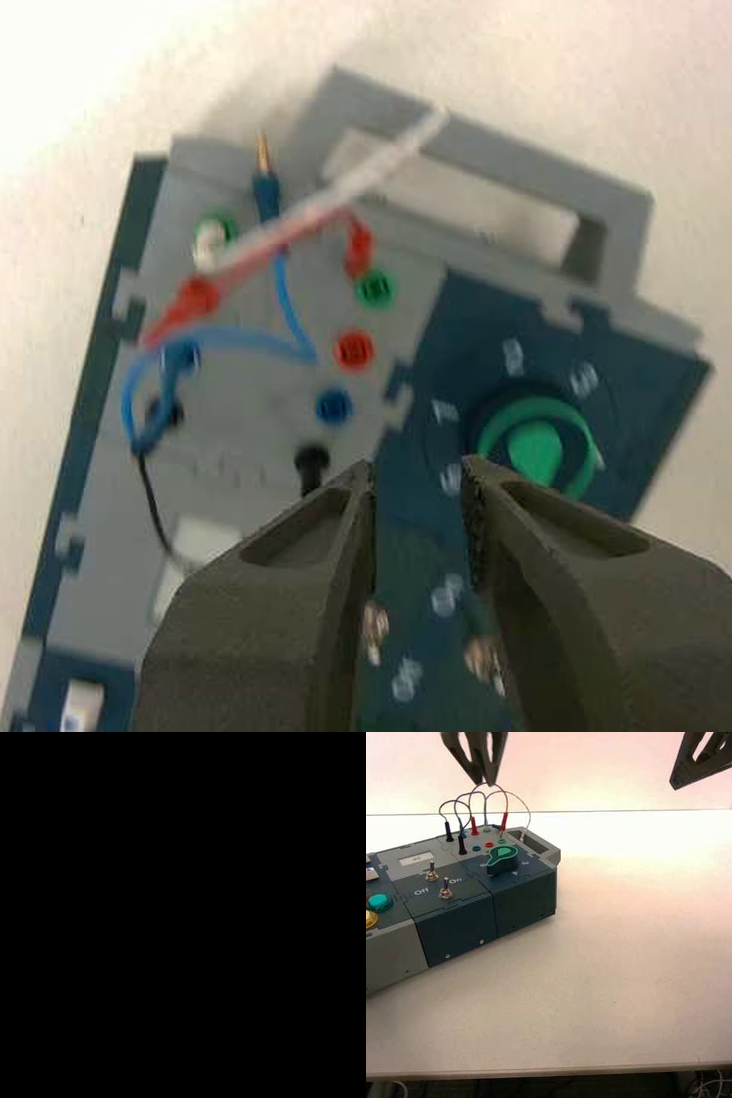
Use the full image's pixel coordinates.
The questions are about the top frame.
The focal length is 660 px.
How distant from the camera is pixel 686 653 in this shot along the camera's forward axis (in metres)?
0.069

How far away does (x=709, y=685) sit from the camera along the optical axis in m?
0.068

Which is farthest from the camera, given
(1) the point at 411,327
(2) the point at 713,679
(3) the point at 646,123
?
(3) the point at 646,123

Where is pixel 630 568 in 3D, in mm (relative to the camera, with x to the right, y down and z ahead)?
(34, 26, 84)

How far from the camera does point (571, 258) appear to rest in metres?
0.255

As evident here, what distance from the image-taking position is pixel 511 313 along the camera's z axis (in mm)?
236

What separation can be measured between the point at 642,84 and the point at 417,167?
10.8 centimetres

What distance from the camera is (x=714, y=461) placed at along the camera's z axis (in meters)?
0.359

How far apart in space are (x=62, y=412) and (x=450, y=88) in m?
0.243

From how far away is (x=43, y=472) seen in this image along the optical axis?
0.341 m

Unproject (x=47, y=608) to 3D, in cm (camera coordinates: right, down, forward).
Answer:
(-12.8, 9.7, 26.5)

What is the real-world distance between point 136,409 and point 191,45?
0.160 metres

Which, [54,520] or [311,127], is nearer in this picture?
[311,127]

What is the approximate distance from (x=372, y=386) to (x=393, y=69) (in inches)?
5.75

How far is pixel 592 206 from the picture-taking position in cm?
22.5

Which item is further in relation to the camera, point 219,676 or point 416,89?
point 416,89

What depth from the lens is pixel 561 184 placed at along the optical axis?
0.729 feet
